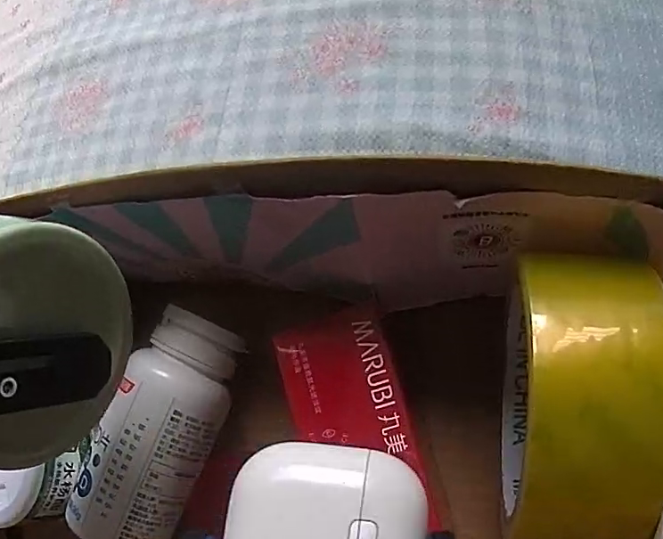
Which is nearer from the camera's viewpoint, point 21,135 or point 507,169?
point 507,169

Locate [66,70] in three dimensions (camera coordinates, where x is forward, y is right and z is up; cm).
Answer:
(34.4, -18.3, 15.4)

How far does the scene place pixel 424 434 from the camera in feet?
0.69

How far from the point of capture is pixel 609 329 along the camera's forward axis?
0.414 ft

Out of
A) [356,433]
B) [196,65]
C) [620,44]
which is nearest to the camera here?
[356,433]

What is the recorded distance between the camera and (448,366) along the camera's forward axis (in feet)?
0.71

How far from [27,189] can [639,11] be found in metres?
0.38

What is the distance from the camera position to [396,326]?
0.741ft

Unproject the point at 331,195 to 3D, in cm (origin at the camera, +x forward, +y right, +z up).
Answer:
(15.9, 0.0, 2.2)

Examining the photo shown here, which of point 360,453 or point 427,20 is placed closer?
point 360,453

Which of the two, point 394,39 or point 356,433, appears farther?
point 394,39

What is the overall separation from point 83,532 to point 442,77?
0.27m

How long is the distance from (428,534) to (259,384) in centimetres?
13.9

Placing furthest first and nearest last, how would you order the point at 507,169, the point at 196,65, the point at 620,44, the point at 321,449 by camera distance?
the point at 196,65 → the point at 620,44 → the point at 507,169 → the point at 321,449

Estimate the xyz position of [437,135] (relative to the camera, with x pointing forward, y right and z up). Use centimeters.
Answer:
(25.1, 4.9, 6.5)

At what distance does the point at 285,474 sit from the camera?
10.5 centimetres

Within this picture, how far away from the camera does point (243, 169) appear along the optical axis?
157 mm

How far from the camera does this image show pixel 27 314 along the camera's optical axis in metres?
0.12

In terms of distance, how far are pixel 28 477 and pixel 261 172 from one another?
6.26 inches

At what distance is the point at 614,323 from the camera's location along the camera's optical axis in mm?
127

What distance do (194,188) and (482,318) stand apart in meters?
0.12

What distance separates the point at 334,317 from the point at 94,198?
9.5cm

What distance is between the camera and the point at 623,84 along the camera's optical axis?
0.24 meters
